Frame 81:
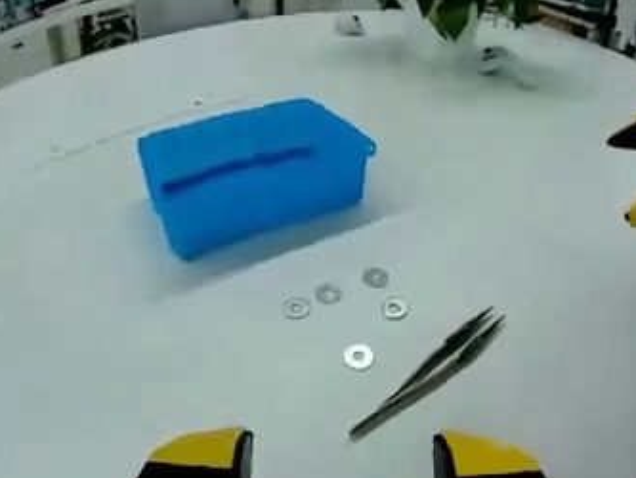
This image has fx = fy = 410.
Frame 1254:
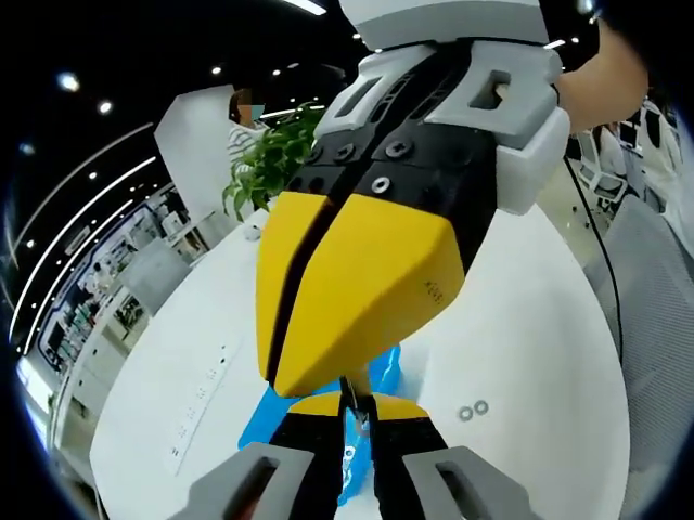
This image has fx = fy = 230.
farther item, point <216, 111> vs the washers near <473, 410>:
point <216, 111>
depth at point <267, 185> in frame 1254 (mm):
486
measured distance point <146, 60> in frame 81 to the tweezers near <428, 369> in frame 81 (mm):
788
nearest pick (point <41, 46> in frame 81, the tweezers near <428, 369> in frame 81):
tweezers near <428, 369> in frame 81
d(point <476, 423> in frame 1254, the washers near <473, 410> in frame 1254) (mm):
15
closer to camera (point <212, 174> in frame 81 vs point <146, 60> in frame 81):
point <212, 174> in frame 81
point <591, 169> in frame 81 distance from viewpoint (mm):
389
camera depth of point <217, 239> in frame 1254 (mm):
2619
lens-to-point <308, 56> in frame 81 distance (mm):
679
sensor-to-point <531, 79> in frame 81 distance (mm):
625
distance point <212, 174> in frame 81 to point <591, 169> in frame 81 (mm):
417
